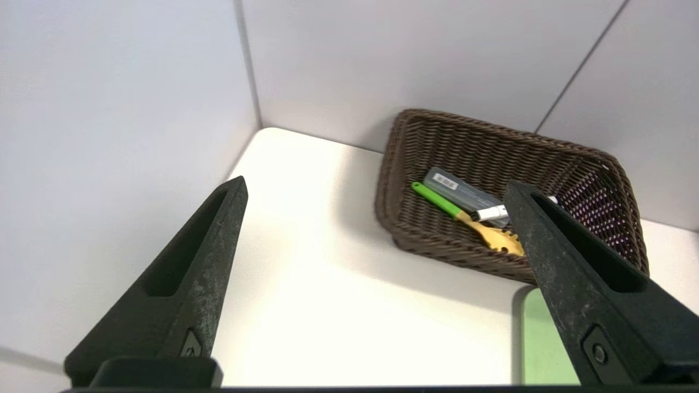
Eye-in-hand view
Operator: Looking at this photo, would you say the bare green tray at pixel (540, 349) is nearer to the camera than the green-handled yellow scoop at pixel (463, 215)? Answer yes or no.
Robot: yes
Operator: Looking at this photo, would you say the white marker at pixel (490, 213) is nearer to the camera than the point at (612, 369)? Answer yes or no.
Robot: no
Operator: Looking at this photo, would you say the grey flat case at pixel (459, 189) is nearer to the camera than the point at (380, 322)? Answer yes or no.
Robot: no
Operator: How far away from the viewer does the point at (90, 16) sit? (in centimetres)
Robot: 25.1 cm
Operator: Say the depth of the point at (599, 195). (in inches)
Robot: 17.9 in
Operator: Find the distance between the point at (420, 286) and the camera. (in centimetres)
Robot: 44.5 cm
